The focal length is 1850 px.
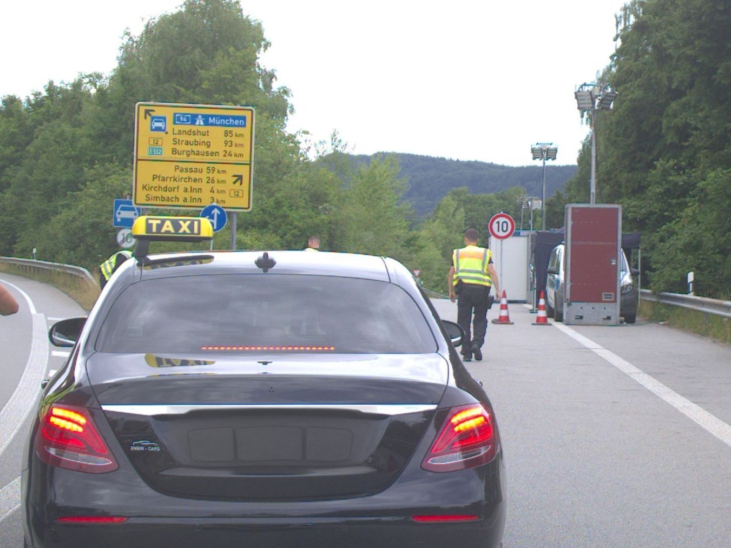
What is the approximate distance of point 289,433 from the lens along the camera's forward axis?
638 centimetres

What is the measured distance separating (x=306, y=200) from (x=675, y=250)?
630 inches

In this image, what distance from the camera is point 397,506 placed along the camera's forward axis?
6.32 metres

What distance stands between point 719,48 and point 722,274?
243 inches

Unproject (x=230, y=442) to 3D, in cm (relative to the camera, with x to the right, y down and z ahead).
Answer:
(-47, 58, 643)

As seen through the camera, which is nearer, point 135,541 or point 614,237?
point 135,541

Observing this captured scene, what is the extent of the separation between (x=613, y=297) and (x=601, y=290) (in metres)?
0.30

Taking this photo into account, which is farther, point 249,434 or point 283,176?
point 283,176

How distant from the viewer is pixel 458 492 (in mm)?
6372

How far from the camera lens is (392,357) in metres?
6.38

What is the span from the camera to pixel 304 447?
6335mm

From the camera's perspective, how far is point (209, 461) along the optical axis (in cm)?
630

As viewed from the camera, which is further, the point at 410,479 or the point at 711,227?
the point at 711,227

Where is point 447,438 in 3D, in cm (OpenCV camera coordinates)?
(29, 57, 648)

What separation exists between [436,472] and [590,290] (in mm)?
35274

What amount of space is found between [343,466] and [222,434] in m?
0.43

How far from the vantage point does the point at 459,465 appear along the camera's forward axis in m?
6.41

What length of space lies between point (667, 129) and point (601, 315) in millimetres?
20134

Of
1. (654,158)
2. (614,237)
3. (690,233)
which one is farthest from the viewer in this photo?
(654,158)

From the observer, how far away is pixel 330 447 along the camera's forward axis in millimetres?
6356

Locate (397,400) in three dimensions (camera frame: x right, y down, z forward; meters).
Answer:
(0.11, 0.43, 6.30)

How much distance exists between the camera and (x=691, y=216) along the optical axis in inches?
2241

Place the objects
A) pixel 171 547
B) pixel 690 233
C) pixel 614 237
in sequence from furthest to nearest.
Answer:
pixel 690 233 → pixel 614 237 → pixel 171 547
